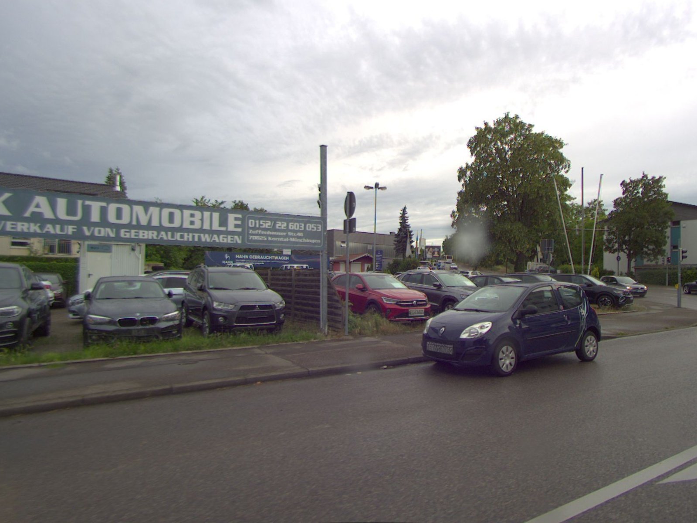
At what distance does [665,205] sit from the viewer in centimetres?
5103

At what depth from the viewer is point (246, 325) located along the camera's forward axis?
9.69m

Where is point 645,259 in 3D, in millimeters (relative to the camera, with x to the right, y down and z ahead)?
(38148, -288, 52984)

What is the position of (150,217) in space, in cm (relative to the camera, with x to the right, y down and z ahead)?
(-386, -83, 865)

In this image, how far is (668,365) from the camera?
6.92m

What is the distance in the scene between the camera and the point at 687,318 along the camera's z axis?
14.3 metres

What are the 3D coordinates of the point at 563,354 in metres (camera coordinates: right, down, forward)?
(4.24, 1.75, 8.21)

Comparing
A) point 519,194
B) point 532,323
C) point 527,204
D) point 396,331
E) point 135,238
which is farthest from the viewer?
point 527,204

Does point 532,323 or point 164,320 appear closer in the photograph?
point 532,323

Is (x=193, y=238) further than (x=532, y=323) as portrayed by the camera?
Yes

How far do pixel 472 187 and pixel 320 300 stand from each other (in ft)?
101

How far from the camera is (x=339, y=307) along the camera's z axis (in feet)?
34.1

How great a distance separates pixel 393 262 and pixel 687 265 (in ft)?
146

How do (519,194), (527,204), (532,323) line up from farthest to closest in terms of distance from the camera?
(527,204)
(519,194)
(532,323)

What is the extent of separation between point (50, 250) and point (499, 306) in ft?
111

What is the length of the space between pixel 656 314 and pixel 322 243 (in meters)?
13.4

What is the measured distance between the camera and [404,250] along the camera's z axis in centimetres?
7679

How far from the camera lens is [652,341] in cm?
958

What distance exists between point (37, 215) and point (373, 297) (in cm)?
742

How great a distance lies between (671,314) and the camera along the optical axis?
613 inches

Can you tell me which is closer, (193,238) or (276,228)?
(193,238)

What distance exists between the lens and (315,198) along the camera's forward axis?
10.6 metres

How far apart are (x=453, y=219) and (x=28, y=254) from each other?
3408 cm
